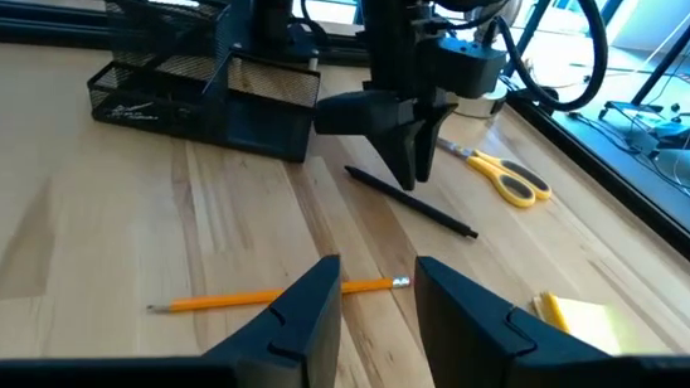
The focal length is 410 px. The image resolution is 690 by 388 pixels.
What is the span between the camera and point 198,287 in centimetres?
27.6

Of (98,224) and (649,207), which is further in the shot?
(649,207)

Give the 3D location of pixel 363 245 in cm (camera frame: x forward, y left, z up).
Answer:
(34.3, -1.5, -4.3)

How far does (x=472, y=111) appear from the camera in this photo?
58.4cm

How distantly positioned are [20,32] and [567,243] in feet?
2.046

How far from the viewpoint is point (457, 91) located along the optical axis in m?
0.336

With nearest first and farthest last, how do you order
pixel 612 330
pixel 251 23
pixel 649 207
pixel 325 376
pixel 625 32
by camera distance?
1. pixel 325 376
2. pixel 612 330
3. pixel 649 207
4. pixel 251 23
5. pixel 625 32

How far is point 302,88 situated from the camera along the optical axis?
0.510m

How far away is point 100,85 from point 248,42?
0.716ft

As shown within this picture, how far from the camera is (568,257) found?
1.298ft

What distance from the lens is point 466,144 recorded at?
1.715 feet

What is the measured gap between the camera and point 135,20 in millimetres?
376

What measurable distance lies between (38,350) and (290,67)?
401 mm

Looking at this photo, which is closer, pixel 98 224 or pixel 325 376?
pixel 325 376

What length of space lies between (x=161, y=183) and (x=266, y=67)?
0.842ft

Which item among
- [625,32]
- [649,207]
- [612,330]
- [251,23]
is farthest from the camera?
[625,32]

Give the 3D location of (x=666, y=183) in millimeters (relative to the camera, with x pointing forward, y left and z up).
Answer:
(2552, -2031, 68)

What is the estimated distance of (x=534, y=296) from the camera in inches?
13.52

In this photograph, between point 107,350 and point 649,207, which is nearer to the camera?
point 107,350

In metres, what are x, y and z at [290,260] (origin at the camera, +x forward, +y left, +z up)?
(0.312, 0.042, -0.051)

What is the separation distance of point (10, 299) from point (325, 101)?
256 mm

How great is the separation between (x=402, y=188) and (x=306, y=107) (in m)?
0.157

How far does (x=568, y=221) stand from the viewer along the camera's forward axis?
1.461 ft
